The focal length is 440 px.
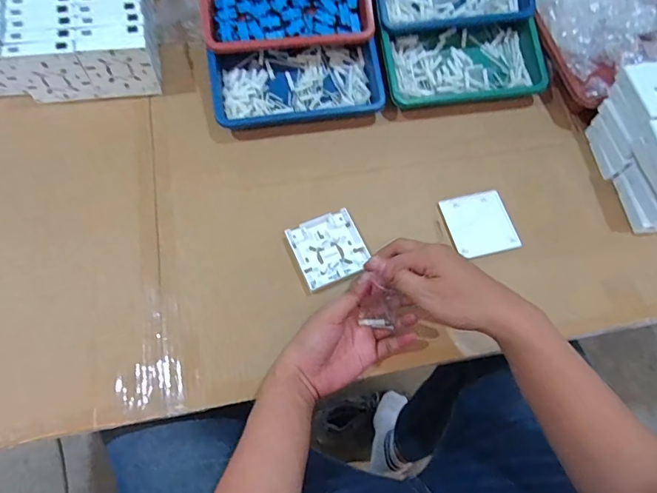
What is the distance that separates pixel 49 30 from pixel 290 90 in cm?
32.0

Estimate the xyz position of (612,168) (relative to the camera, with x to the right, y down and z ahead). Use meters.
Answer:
(0.397, -0.109, 0.609)

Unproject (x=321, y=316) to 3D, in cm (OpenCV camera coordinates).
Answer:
(-0.8, 7.5, 47.0)

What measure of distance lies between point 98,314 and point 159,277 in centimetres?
8.2

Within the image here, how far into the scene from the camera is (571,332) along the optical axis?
0.578 m

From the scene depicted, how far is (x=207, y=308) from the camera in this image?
528 mm

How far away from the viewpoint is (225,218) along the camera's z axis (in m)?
0.581

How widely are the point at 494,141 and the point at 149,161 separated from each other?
48.7 centimetres

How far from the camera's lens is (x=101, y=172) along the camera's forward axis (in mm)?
584

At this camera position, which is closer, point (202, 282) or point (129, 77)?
point (202, 282)

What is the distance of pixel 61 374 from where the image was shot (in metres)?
0.498

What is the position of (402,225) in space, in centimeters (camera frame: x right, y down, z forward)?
(10.0, -2.9, 58.9)

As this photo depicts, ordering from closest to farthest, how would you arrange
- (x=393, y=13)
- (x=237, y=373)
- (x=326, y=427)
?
(x=237, y=373) → (x=393, y=13) → (x=326, y=427)

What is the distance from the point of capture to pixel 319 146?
63.2 cm

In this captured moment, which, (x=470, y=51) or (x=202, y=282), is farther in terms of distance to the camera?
(x=470, y=51)

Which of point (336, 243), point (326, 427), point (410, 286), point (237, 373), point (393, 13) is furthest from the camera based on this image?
point (326, 427)

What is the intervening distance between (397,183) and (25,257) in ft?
1.599

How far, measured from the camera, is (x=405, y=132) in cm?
63.3

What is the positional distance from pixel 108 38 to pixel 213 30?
0.443ft

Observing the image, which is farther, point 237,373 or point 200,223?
point 200,223

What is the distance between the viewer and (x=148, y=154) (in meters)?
0.604

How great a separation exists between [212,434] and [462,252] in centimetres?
37.1

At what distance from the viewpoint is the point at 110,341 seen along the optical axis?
513 millimetres
